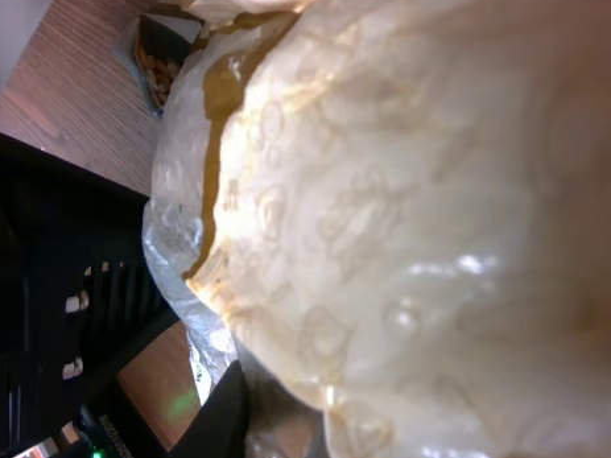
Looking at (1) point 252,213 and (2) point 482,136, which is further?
(1) point 252,213

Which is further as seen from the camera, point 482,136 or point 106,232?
point 106,232

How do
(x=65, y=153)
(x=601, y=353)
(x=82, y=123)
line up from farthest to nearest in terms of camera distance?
(x=65, y=153) > (x=82, y=123) > (x=601, y=353)

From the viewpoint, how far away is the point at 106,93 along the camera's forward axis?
0.651 ft

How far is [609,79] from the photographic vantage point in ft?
0.20

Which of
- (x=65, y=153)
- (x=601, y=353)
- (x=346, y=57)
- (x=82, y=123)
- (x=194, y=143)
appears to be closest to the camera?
(x=601, y=353)

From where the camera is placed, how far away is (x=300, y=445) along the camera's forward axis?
74 mm

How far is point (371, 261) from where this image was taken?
70 mm

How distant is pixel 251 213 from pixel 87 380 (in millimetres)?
73

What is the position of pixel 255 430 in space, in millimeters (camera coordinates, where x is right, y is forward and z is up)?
(-8, 73, -34)

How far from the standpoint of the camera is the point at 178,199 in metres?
0.10

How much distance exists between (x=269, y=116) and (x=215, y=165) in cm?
1.7

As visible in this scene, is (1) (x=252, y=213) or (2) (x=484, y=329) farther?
(1) (x=252, y=213)

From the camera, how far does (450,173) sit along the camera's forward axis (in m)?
0.06

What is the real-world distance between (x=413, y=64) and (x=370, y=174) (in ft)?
0.07

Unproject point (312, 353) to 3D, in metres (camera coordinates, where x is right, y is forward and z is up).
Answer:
(0.001, 0.075, -0.022)

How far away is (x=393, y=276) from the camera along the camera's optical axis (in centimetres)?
6.8

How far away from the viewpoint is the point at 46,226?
9.5 centimetres

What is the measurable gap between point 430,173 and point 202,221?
0.05 m

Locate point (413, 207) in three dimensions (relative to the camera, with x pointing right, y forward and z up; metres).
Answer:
(0.017, 0.066, 0.003)

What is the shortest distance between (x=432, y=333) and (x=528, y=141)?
3.1 centimetres

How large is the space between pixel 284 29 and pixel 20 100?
29.2 centimetres

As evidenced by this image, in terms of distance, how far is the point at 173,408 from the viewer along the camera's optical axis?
0.27m
